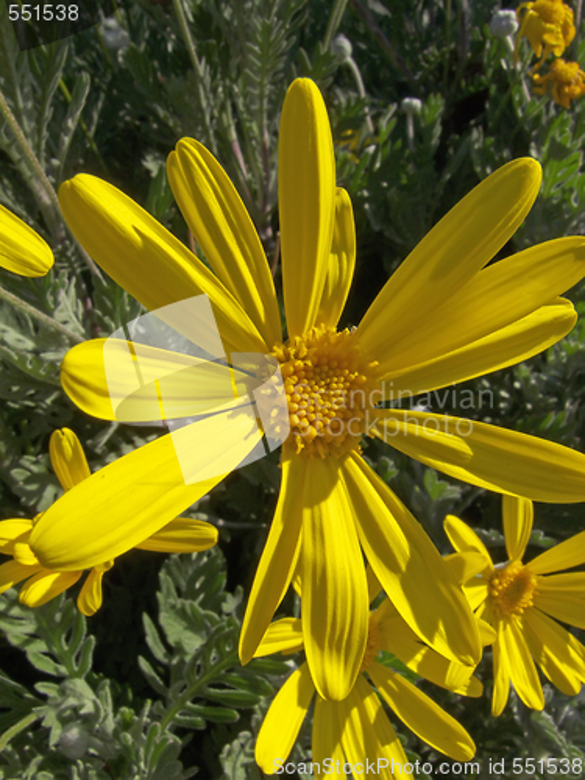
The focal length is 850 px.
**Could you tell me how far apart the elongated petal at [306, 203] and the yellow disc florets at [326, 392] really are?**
2.4 cm

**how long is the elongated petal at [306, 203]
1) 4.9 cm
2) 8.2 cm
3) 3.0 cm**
3

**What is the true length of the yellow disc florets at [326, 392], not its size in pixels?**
1.6 cm

